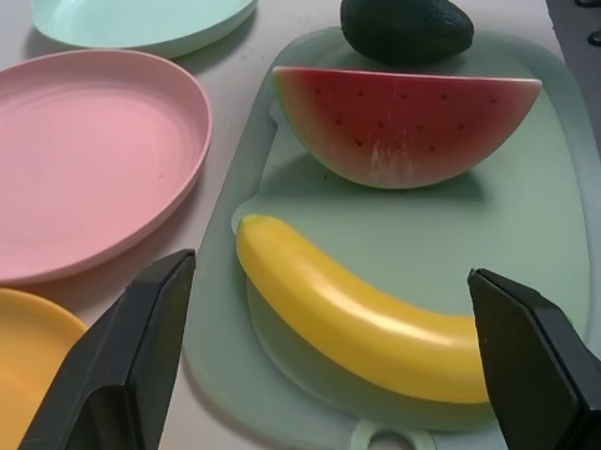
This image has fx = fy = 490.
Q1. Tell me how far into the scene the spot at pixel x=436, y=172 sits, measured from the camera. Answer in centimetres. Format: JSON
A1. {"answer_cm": 27.0}

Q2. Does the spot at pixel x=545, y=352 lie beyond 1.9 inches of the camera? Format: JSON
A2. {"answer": true}

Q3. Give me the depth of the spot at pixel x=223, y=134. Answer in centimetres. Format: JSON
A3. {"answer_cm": 33.5}

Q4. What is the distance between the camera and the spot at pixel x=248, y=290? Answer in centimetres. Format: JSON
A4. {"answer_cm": 24.7}

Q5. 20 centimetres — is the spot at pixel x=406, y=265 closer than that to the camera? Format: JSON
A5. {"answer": false}

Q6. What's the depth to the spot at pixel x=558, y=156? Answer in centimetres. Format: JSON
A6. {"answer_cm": 29.8}

